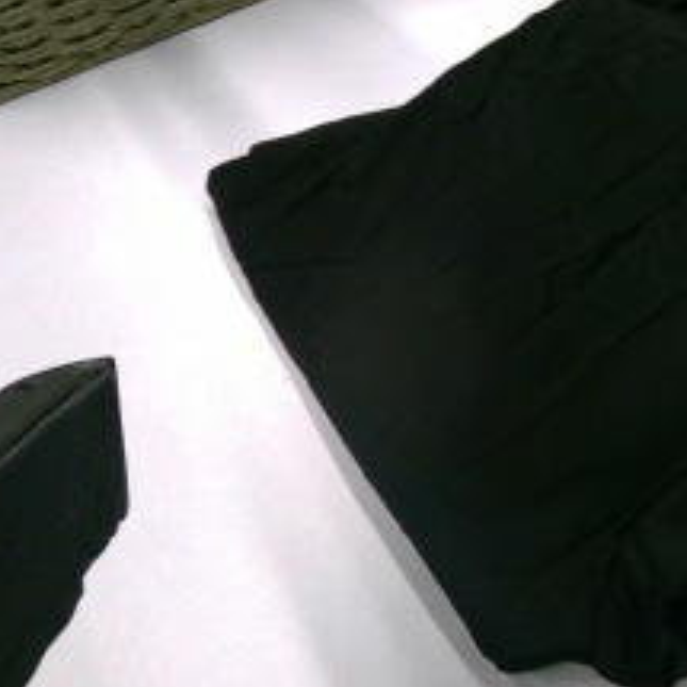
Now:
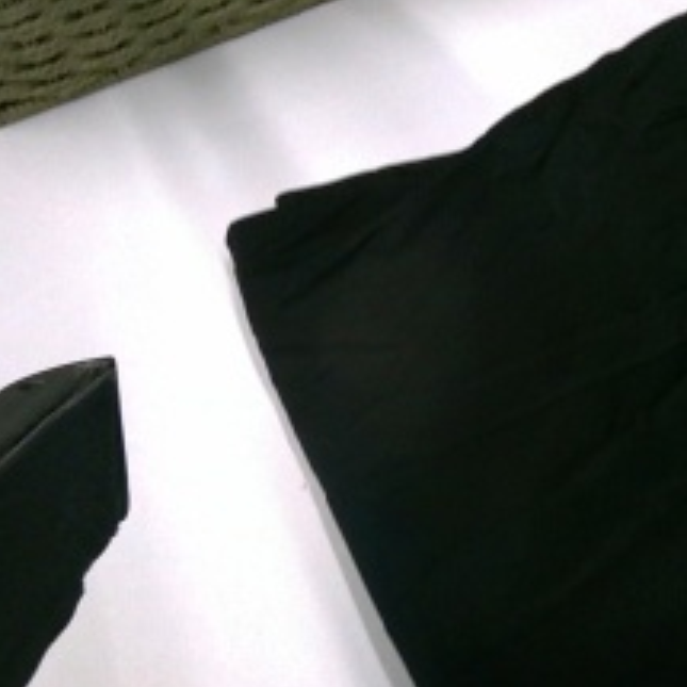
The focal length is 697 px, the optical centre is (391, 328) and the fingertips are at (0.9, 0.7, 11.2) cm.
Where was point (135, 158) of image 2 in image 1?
[117, 128]
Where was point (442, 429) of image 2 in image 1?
[405, 318]
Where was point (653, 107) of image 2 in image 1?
[575, 54]
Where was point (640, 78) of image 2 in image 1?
[564, 32]
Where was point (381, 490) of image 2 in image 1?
[355, 369]
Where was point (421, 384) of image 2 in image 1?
[385, 285]
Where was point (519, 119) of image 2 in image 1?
[460, 71]
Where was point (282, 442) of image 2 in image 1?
[266, 345]
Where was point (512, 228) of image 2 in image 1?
[458, 158]
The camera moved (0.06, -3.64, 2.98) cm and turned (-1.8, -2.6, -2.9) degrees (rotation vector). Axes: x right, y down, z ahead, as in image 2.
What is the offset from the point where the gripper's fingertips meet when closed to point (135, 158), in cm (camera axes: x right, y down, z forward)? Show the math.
Match in image 1: (117, 128)
Lens distortion: small
Without the rotation = (117, 128) rotated by (1.8, 2.6, 2.9) degrees = (161, 95)
Disparity in y = 95 - 158 = -63 px
Pixels from centre = 95 - 328 = -233 px
Depth = (focal length * move down - pixels from centre * move ahead) / disparity = (697 * (-3.64) - (-233) * 2.98) / (-63) = (-2537.08 - (-694.34)) / (-63) = -1842.74 / (-63) = 29.2 cm
Right of the camera = (x - centre x) * depth / focal length = (135 - 391) * 29.2 / 697 = -10.7 cm
Down from the camera = (y - centre y) * depth / focal length = (158 - 328) * 29.2 / 697 = -7.1 cm
Offset = (right, down, depth) - fingertips = (-10.7, -7.1, 29.2) - (0.9, 0.7, 11.2) = (-11.6, -7.8, 18.0) cm
Between the fingers? no
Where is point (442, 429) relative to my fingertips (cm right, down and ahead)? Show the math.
Match in image 1: (405, 318)
Lens distortion: small
Without the rotation = (405, 318) rotated by (1.8, 2.6, 2.9) degrees = (438, 298)
Disparity in y = 298 - 429 = -131 px
Pixels from centre = 298 - 328 = -30 px
Depth = (focal length * move down - pixels from centre * move ahead) / disparity = (697 * (-3.64) - (-30) * 2.98) / (-131) = (-2537.08 - (-89.4)) / (-131) = -2447.68 / (-131) = 18.7 cm
Right of the camera = (x - centre x) * depth / focal length = (442 - 391) * 18.7 / 697 = 1.4 cm
Down from the camera = (y - centre y) * depth / focal length = (429 - 328) * 18.7 / 697 = 2.7 cm
Offset = (right, down, depth) - fingertips = (1.4, 2.7, 18.7) - (0.9, 0.7, 11.2) = (0.5, 2.0, 7.5) cm
Between the fingers? no
